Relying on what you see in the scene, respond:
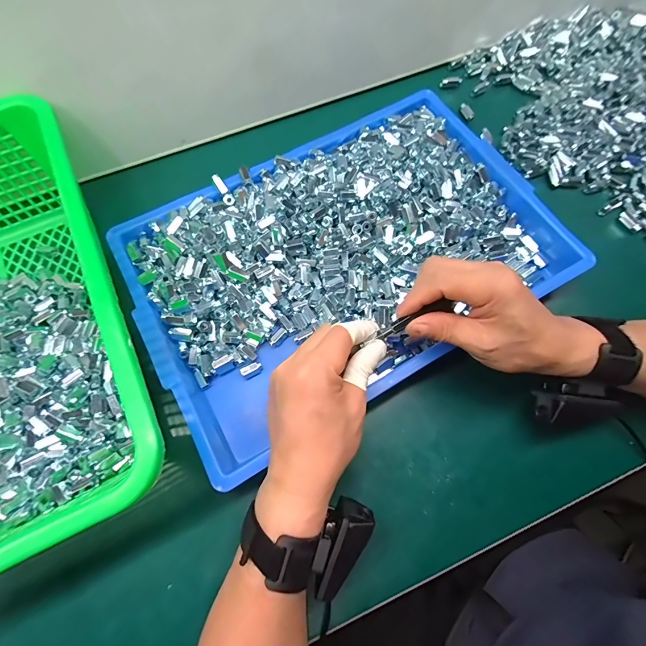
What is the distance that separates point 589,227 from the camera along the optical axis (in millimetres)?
429

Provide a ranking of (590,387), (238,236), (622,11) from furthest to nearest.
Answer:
(622,11) → (238,236) → (590,387)

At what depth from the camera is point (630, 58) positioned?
498 millimetres

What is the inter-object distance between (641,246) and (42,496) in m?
0.68

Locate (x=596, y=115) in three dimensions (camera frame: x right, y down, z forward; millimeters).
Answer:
(373, -283, 461)

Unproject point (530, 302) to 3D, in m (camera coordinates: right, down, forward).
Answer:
(0.158, -0.016, 0.258)

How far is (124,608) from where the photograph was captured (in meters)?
0.28

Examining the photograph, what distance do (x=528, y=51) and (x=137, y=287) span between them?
2.055 ft

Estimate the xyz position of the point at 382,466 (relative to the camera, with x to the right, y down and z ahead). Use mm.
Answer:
(57, 137, 323)

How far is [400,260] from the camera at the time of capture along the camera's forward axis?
1.210 ft

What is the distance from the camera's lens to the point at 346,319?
0.36 metres

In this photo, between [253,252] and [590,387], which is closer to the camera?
[590,387]

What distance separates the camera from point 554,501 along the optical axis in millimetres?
310

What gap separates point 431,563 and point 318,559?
0.11 meters

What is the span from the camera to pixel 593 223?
1.396 ft

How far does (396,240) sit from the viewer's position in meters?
0.37

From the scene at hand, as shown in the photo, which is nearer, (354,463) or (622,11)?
(354,463)

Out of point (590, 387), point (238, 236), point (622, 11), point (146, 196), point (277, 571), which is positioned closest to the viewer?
point (277, 571)

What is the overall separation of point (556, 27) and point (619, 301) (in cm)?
41.8

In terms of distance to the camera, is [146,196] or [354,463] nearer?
[354,463]

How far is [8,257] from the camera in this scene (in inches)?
15.53

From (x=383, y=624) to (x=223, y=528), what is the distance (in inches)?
8.51

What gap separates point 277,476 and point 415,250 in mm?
264
